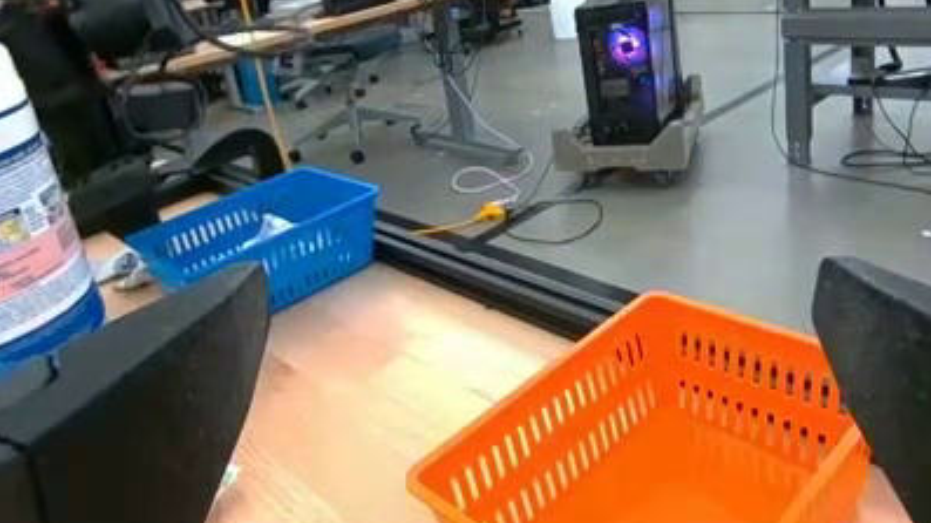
Question: Along the gripper's axis, how far is the orange tray seen at (667, 460) ahead of the jaws? Answer in centimeters.
Answer: The orange tray seen at (667, 460) is 16.8cm ahead.

Question: Where do I need to move, side to side and up and down, to be pointing at the orange tray seen at (667, 460)? Answer in centimeters.
Answer: Go 7.7cm to the right and 18.4cm down.

